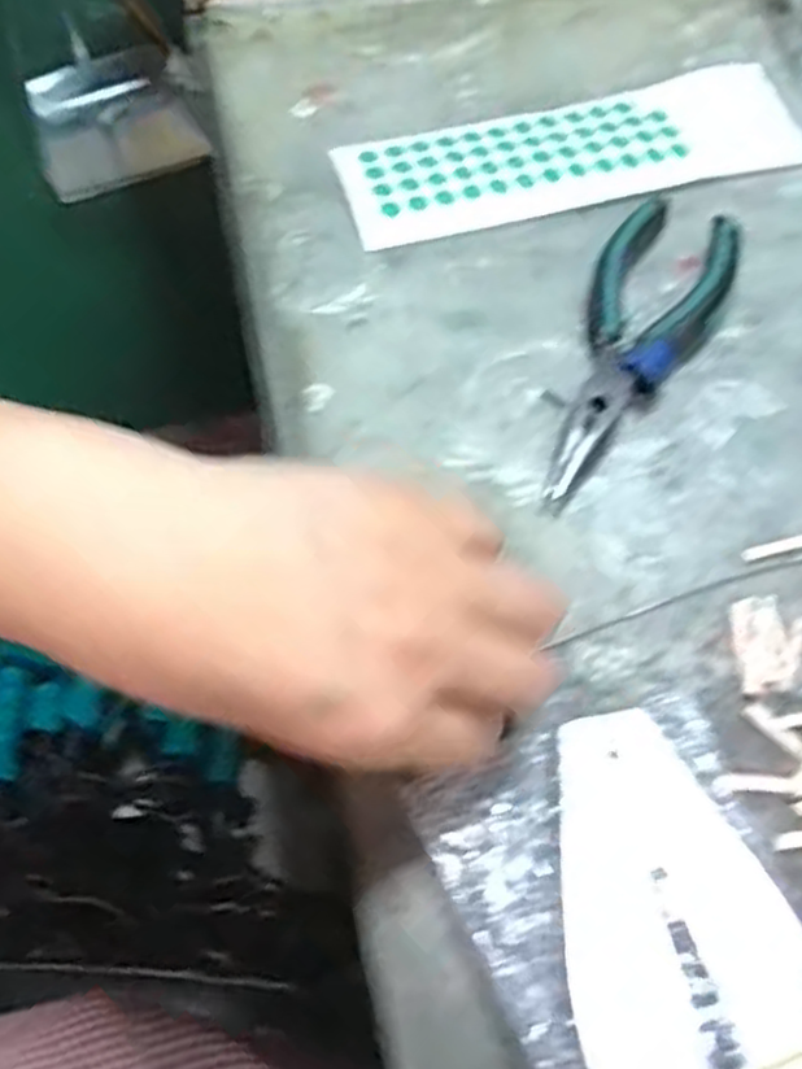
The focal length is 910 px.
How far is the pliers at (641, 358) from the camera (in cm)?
36.8
